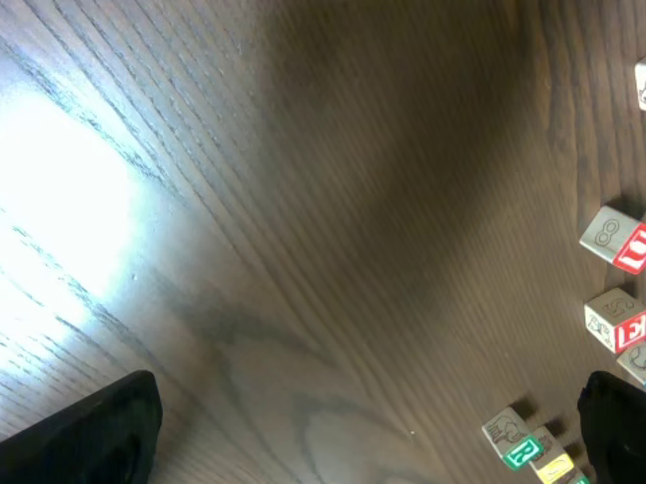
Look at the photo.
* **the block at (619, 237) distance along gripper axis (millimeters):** 178
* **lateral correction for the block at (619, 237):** right
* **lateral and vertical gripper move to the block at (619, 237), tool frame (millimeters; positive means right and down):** [160, 45]
